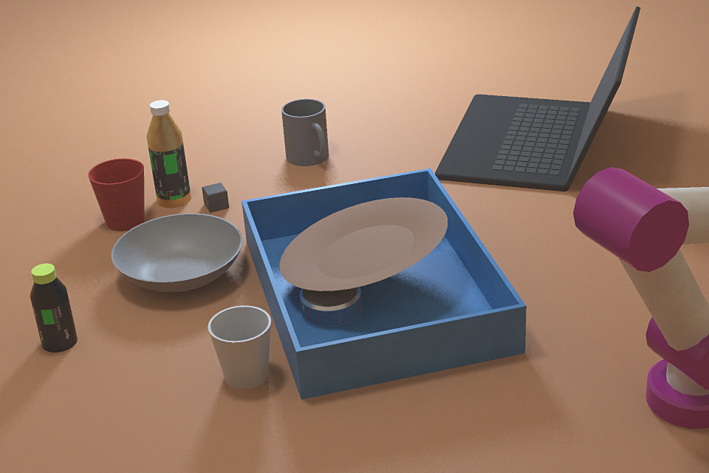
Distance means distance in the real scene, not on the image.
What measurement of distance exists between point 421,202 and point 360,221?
97 mm

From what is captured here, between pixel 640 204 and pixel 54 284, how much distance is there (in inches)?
30.87

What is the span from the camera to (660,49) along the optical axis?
2.338 meters

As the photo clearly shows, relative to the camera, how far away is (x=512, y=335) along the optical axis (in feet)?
4.846

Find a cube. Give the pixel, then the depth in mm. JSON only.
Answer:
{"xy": [215, 197], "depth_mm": 1853}

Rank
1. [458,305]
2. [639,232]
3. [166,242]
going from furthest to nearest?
[166,242] → [458,305] → [639,232]

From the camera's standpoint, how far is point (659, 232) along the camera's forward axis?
3.802 feet

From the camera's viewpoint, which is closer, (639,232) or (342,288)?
(639,232)

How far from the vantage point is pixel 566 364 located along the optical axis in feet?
4.829

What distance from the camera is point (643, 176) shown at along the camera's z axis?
6.192ft

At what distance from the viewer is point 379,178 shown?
1773 mm

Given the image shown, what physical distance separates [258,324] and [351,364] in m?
0.136

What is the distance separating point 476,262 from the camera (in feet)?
5.300

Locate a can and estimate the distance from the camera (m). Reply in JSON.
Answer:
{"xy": [331, 307], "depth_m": 1.547}

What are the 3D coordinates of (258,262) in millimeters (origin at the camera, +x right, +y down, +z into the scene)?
(-138, 38, 1650)

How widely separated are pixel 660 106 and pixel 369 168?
0.569 meters

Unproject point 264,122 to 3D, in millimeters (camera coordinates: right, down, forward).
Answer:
(-169, -214, 2147)

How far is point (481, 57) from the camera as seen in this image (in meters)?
2.357

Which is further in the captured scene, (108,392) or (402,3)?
(402,3)
